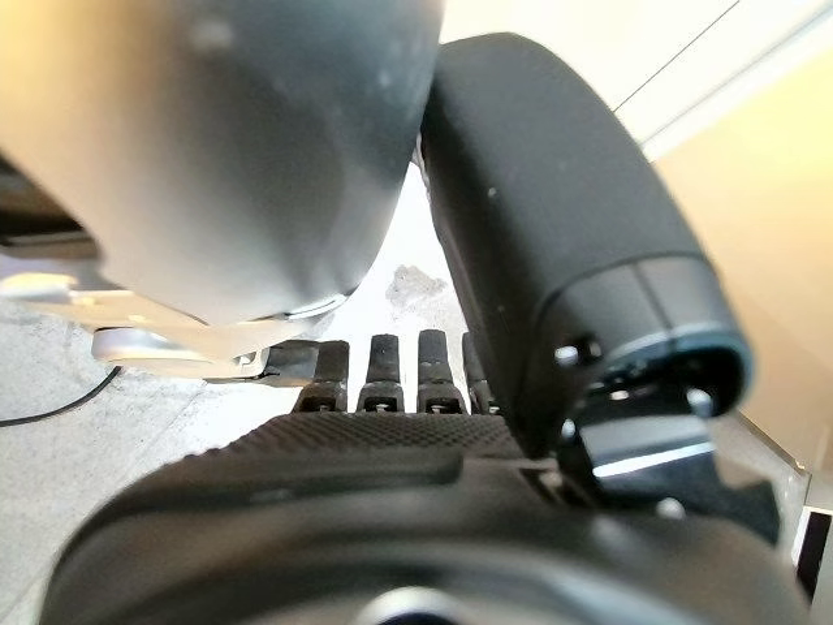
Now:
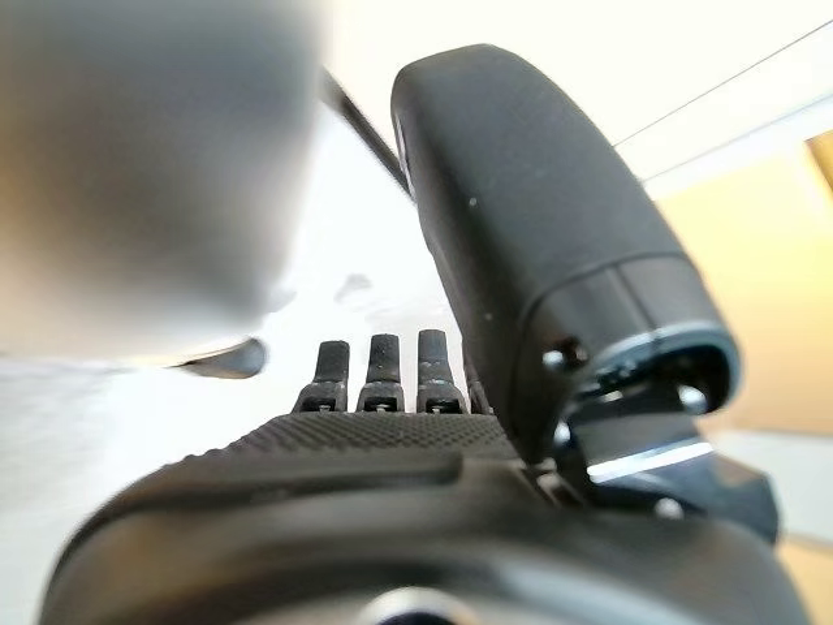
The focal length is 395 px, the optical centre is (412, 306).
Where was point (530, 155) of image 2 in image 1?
moved
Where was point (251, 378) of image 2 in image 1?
hidden
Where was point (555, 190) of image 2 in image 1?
moved
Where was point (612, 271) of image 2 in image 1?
on the gripper
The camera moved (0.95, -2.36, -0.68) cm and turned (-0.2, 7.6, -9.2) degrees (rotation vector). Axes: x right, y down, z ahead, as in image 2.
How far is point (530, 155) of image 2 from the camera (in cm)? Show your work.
In image 1: it moved, so can't triangulate
Estimated depth ≈ 5.6 cm
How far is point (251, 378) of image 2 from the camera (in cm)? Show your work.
In image 1: hidden, so can't triangulate
Estimated depth ≈ 53.6 cm
